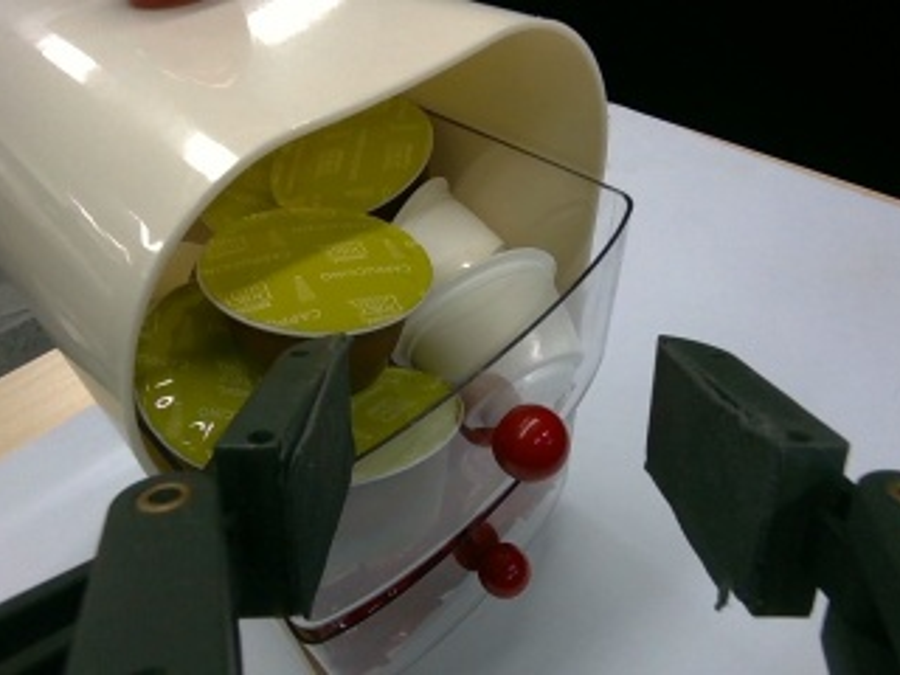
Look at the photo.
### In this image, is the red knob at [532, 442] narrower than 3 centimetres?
Yes

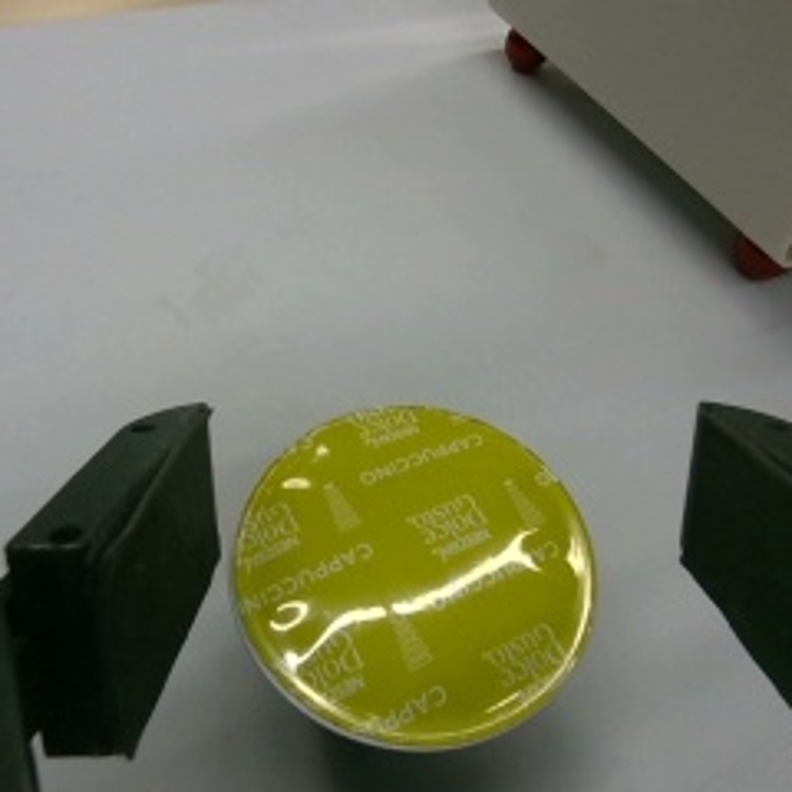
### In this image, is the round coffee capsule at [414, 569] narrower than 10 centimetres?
Yes

